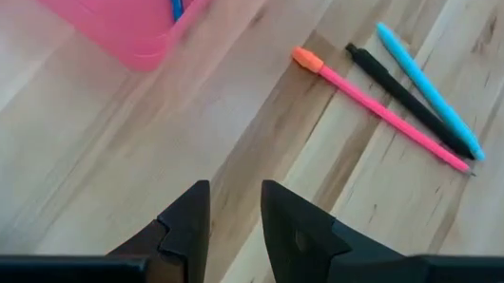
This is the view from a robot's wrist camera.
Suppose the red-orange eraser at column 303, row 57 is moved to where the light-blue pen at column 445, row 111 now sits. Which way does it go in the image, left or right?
right
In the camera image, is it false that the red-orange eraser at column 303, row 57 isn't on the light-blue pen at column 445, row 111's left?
yes
